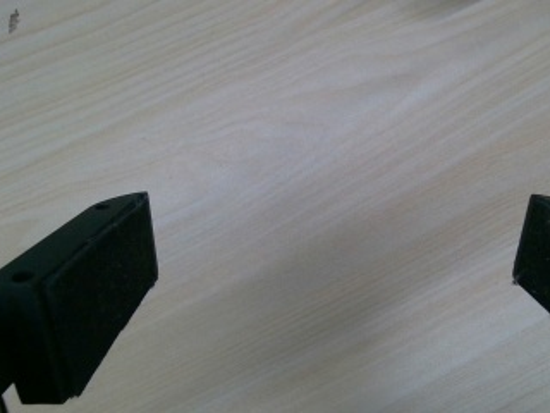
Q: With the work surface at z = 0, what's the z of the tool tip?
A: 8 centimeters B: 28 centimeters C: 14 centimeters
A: A
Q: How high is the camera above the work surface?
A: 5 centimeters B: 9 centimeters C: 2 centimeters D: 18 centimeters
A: D
